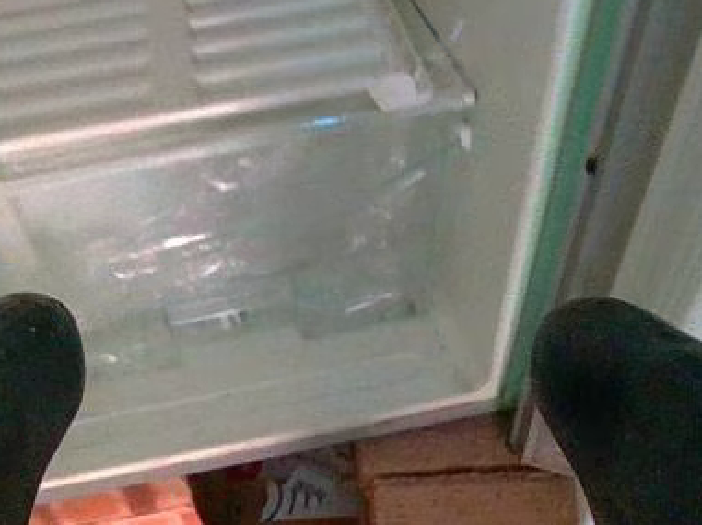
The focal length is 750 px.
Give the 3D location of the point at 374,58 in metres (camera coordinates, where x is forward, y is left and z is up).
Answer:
(0.468, -0.013, 0.124)

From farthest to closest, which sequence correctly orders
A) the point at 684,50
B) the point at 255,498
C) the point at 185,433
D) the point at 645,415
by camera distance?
the point at 255,498 → the point at 185,433 → the point at 684,50 → the point at 645,415

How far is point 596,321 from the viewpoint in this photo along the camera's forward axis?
0.312 ft

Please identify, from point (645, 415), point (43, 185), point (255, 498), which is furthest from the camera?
point (255, 498)

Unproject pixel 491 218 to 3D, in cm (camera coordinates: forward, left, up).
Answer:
(50.3, -8.9, 2.8)

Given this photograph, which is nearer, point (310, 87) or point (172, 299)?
point (310, 87)

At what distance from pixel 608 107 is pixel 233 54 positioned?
233 millimetres

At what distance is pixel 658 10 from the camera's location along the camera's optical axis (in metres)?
0.310

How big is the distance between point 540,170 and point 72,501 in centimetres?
45.5

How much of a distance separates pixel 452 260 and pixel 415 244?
0.031 meters

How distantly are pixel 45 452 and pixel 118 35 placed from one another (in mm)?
463

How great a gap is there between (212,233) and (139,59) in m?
0.131

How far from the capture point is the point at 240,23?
19.72 inches

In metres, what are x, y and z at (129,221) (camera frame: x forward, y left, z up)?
(0.518, 0.156, 0.029)

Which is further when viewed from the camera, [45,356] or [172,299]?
[172,299]

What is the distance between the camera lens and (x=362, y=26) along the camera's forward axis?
0.491 metres

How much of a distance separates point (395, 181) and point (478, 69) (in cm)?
10.3

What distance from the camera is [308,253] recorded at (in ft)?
1.883

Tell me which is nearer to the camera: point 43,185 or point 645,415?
point 645,415

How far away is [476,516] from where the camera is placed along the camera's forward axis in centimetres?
58.7

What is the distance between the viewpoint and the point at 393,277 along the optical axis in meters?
0.613

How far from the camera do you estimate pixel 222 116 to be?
1.493ft

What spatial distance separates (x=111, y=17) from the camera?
516 mm
